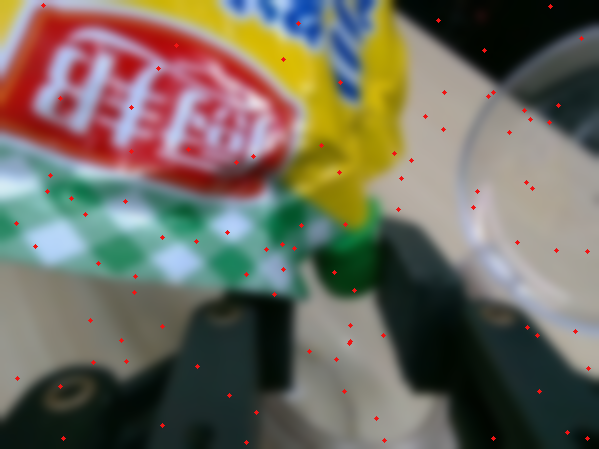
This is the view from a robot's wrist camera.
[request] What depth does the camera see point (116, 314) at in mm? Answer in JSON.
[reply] {"result_mm": 194}
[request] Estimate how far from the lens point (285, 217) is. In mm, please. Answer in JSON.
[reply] {"result_mm": 71}
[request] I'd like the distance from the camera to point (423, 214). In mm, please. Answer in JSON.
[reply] {"result_mm": 309}
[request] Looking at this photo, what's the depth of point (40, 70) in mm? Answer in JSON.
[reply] {"result_mm": 65}
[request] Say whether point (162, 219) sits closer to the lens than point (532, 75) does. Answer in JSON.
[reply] {"result": true}
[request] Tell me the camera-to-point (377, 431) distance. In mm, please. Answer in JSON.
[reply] {"result_mm": 196}
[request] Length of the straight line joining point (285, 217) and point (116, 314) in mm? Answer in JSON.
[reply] {"result_mm": 156}
